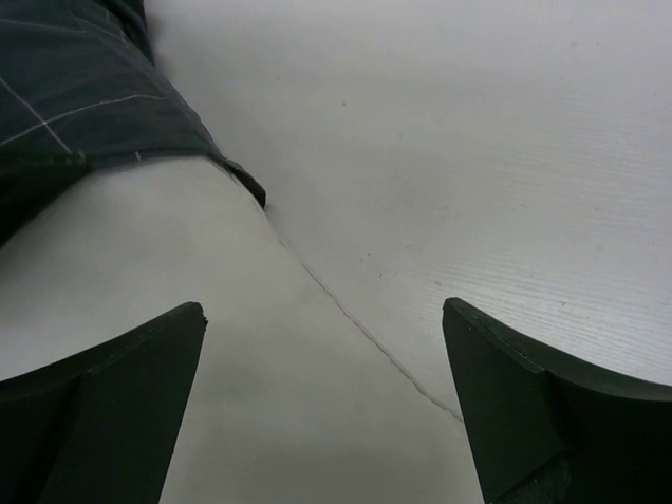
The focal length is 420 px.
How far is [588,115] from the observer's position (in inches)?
12.00

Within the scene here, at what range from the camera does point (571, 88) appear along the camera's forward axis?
12.32 inches

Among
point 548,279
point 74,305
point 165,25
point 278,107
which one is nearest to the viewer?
point 74,305

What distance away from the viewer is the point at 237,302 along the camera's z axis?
21.5 cm

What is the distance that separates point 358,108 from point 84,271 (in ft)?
0.818

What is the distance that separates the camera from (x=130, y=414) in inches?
3.81

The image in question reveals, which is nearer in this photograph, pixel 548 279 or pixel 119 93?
pixel 119 93

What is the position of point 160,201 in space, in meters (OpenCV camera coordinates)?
(-0.093, -0.027, 0.221)

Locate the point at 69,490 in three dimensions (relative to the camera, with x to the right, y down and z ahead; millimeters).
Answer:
(-49, 44, 76)

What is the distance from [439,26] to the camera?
35.7cm

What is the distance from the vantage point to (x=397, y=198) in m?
0.329

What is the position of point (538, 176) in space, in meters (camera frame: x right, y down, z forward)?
(0.148, -0.055, 0.304)

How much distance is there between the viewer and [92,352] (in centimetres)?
9.7

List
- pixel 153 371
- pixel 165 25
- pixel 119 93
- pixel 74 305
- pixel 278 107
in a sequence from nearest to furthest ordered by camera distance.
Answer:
pixel 153 371 → pixel 74 305 → pixel 119 93 → pixel 278 107 → pixel 165 25

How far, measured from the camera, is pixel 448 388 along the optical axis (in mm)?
285

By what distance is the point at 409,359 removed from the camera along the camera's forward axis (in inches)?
11.67

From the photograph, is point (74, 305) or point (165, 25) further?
point (165, 25)

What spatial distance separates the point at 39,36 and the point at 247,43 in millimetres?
203

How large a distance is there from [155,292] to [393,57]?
28.2 centimetres

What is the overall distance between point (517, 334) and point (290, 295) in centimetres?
14.2

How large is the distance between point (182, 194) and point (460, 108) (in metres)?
0.227

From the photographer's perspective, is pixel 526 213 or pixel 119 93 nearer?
pixel 119 93

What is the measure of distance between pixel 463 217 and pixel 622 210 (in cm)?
10.5
